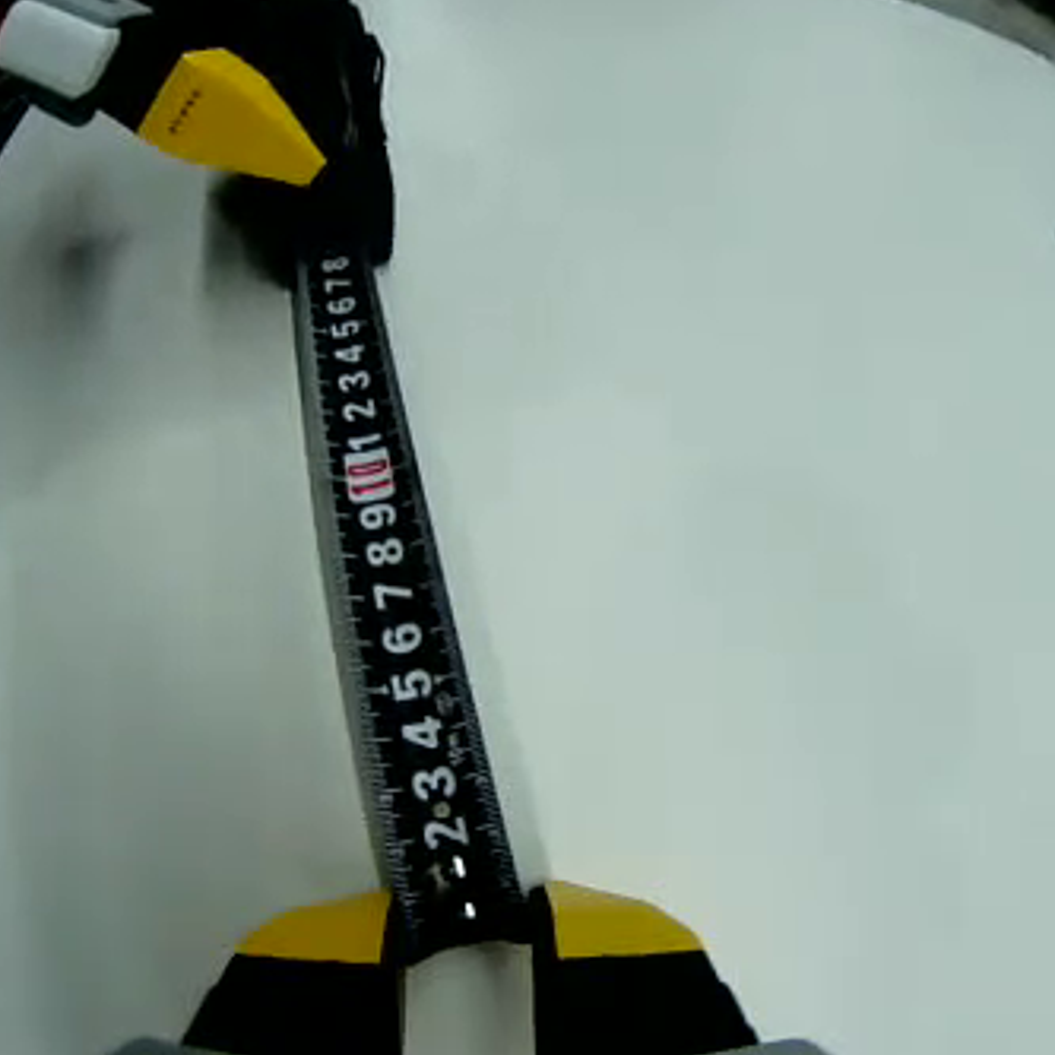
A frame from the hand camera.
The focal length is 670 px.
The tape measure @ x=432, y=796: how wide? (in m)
0.023 meters
